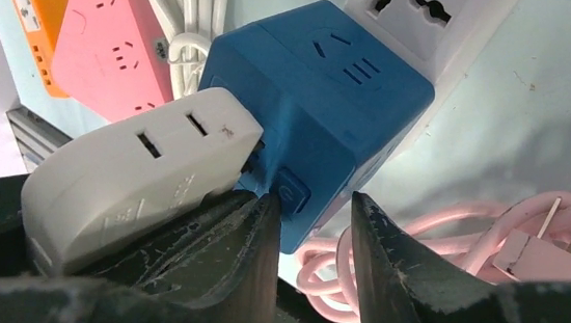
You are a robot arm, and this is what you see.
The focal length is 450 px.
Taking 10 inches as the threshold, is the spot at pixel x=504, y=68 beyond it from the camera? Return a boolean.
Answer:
False
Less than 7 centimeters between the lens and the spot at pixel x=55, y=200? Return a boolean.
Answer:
False
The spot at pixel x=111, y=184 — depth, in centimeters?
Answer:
Close to 9.2 centimeters.
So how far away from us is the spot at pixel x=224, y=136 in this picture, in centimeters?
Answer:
The depth is 11.0 centimeters.
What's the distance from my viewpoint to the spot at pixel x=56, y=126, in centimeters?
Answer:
56.2 centimeters or so.
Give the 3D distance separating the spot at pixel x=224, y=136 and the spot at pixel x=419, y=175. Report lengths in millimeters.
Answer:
About 135 millimeters.
